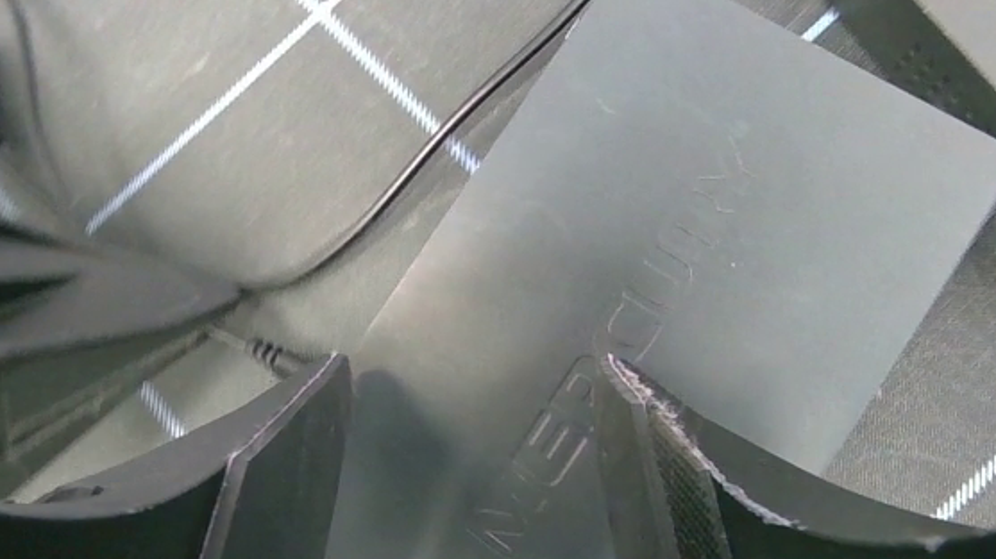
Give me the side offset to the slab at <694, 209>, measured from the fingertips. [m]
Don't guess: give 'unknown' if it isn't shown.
0.049 m to the right.
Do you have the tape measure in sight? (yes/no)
No.
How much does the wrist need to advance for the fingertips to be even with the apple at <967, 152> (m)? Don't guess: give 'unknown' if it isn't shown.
unknown
